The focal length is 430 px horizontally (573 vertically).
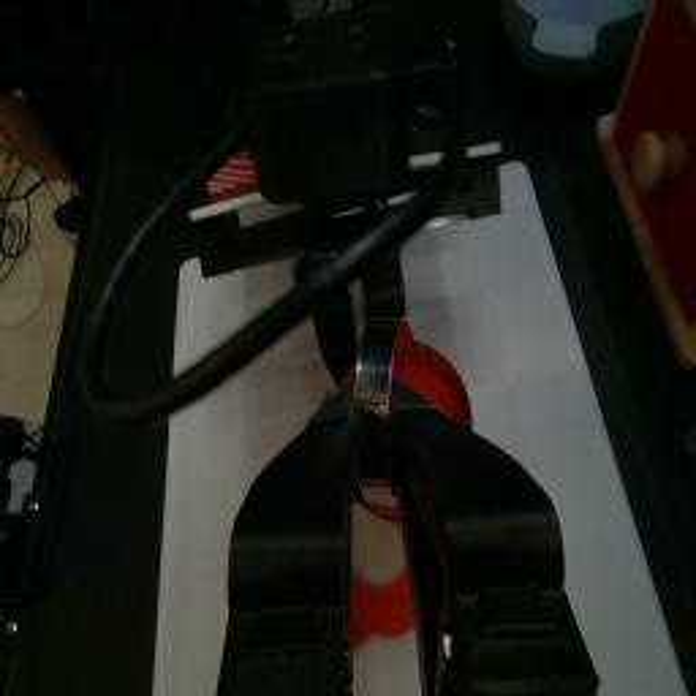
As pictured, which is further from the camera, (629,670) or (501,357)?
(501,357)

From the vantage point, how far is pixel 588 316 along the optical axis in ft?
0.856

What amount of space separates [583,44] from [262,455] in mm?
292

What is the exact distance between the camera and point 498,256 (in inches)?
11.41

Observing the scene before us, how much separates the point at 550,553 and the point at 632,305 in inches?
9.35

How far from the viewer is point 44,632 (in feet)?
0.834

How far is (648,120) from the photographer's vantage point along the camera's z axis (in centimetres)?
24.9

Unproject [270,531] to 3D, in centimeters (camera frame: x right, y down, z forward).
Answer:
(-1.4, 2.4, 7.3)

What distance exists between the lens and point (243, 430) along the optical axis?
0.912 feet

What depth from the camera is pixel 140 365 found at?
316 mm

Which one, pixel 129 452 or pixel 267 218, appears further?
pixel 129 452

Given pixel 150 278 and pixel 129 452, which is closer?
pixel 129 452

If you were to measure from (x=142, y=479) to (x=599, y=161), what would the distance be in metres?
0.357

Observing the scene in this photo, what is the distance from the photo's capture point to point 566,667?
63mm

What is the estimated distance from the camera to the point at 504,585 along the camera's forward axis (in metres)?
0.071

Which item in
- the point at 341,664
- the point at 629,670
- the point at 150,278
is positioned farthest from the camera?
the point at 150,278

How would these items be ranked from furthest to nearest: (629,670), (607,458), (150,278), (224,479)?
1. (150,278)
2. (224,479)
3. (607,458)
4. (629,670)

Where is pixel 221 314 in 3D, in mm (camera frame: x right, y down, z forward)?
(-96, -18, 318)

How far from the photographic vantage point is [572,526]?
219mm

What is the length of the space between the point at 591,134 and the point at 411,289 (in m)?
0.164

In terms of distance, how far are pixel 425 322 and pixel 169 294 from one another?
20.1 centimetres

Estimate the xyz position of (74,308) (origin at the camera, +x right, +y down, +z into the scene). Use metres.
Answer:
(-0.230, -0.023, 0.353)

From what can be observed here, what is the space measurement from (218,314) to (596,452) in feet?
0.839
